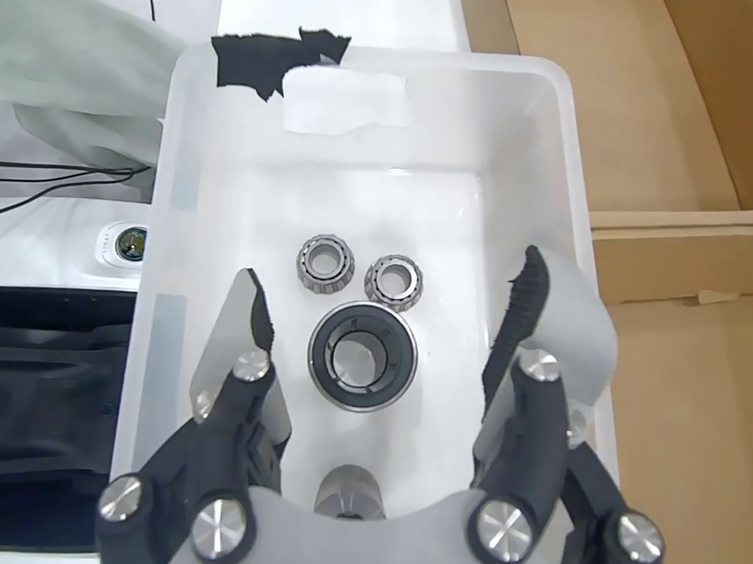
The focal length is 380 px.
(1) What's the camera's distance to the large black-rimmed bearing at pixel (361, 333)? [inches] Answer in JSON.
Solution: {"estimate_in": 7.7}
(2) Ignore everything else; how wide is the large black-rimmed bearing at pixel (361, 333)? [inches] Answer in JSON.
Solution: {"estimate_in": 2.0}
